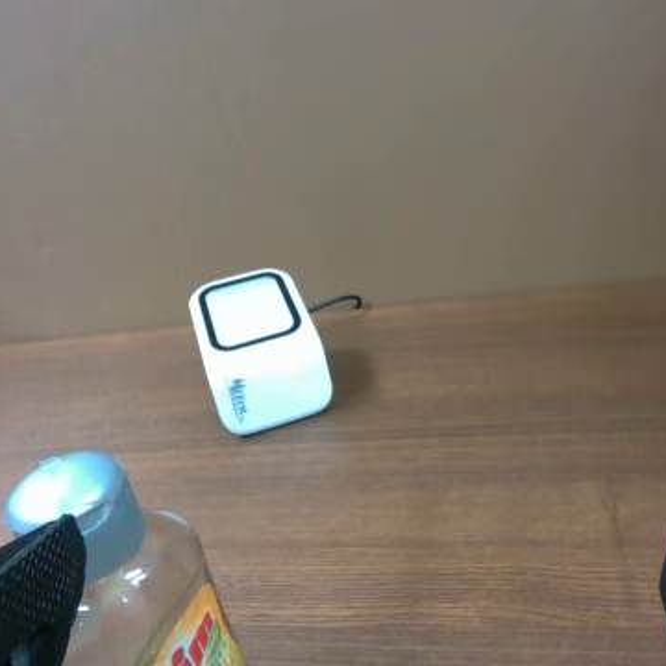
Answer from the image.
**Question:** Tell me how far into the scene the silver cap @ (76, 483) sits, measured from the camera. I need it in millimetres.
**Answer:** Depth: 160mm.

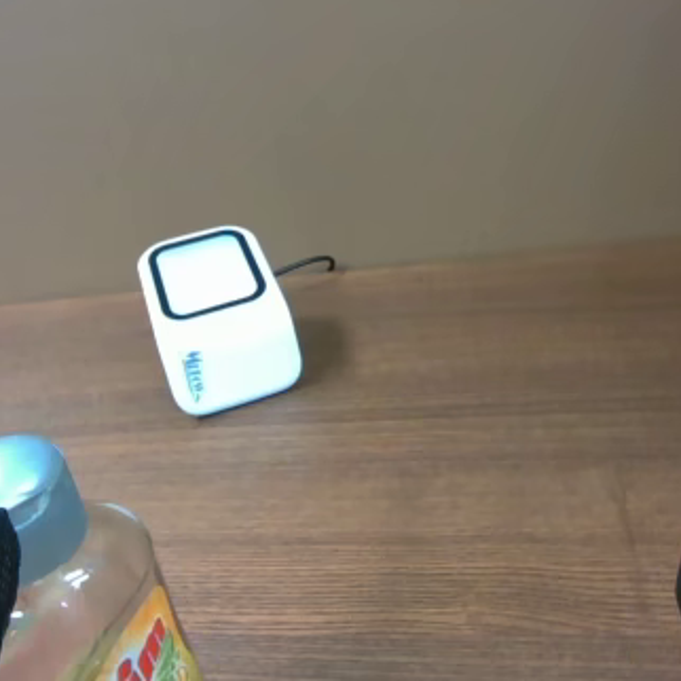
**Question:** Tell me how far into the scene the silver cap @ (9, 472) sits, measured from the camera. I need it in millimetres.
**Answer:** Depth: 160mm.

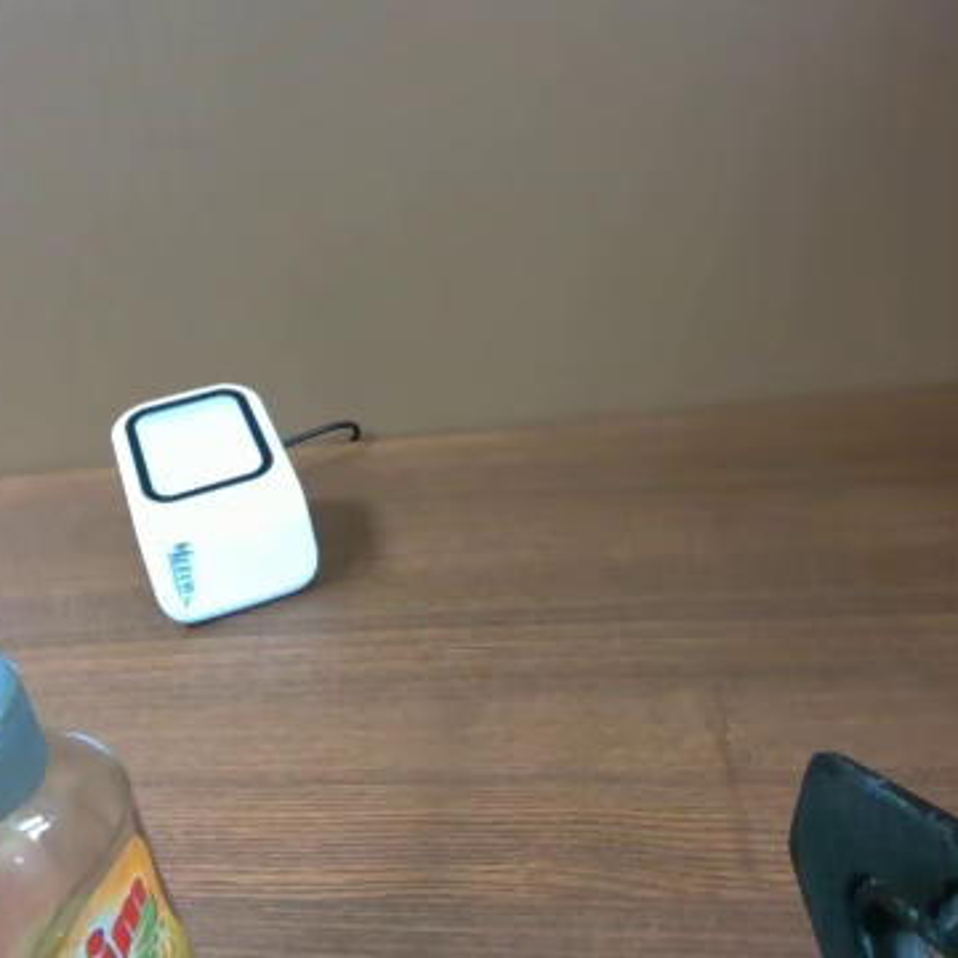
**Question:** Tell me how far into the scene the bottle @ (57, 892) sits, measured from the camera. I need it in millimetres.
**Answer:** Depth: 169mm.

